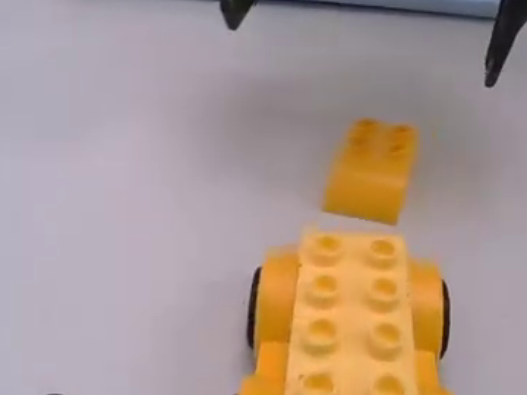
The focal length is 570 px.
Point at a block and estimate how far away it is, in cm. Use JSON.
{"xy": [372, 167], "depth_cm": 24.4}
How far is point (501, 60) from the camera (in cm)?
20.2
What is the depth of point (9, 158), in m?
0.261
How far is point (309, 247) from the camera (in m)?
0.170
